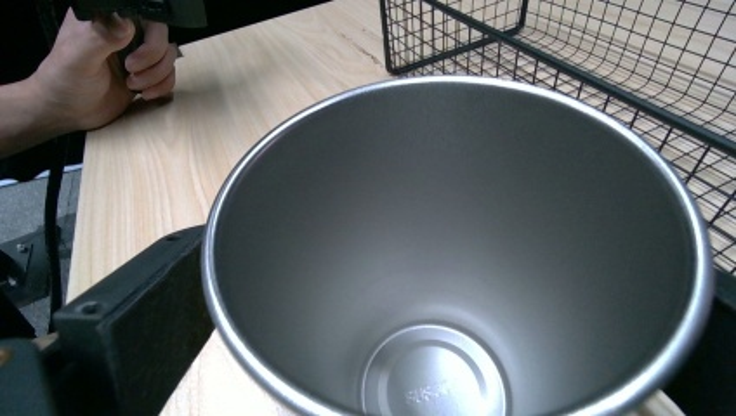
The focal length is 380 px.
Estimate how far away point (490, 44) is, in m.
0.352
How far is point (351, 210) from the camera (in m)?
0.114
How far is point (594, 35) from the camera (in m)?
0.338
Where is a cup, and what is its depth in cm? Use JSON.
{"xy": [452, 260], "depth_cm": 12.7}
